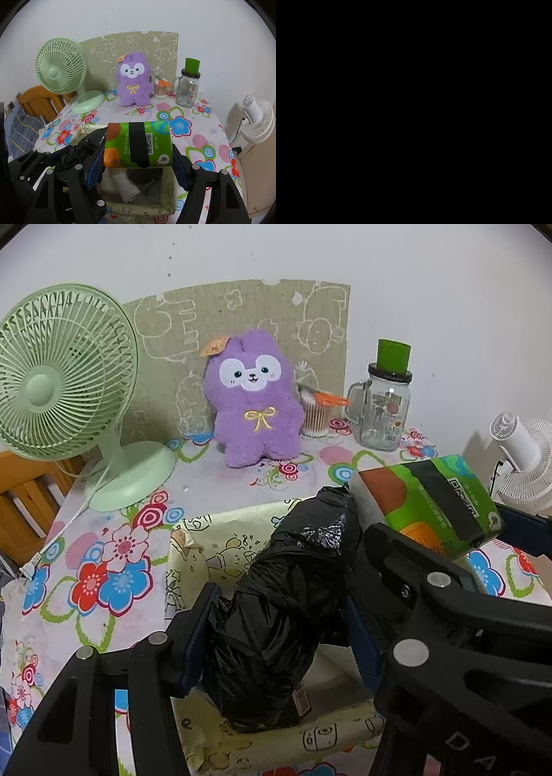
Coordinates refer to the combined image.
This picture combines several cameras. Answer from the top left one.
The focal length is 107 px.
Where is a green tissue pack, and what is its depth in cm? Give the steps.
Location: (138, 143)
Edge pixels: (104, 146), (171, 143)
Apparent size = √((171 − 104)² + (146 − 143)²) = 67 px
Actual size ≈ 6.9 cm
Distance from the camera = focal length × actual size / apparent size = 107 × 6.9 / 67 = 11.0 cm
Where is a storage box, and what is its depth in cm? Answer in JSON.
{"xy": [168, 188], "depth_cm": 12.4}
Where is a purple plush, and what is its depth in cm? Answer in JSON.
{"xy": [134, 81], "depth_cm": 36.4}
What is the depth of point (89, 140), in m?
0.130
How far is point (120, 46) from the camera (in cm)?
37.9
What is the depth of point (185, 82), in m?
0.329
